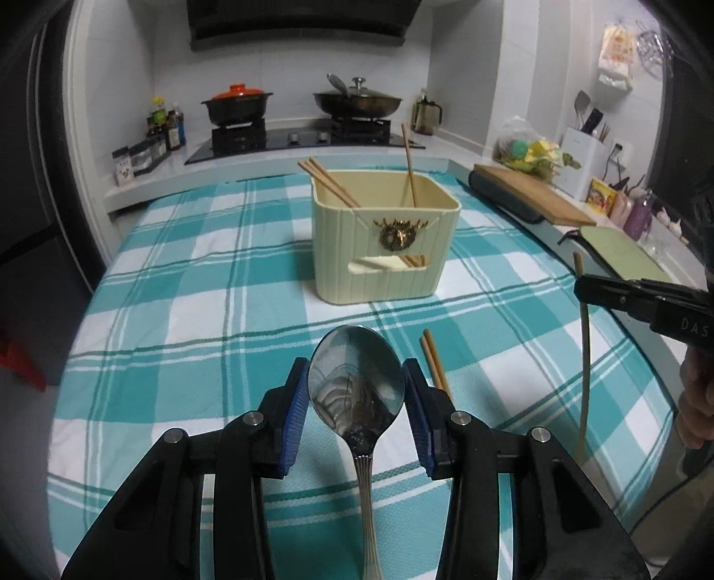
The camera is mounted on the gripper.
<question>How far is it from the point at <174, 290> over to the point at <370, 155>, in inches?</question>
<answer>~22.9 in</answer>
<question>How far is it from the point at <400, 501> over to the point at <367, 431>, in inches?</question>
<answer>~5.4 in</answer>
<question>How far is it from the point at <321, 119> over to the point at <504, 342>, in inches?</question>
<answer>~45.8 in</answer>
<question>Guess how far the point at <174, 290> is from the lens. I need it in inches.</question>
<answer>~12.7 in</answer>
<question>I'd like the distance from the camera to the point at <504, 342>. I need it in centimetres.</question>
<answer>~29.4 cm</answer>
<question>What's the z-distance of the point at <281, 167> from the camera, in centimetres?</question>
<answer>~62.4 cm</answer>
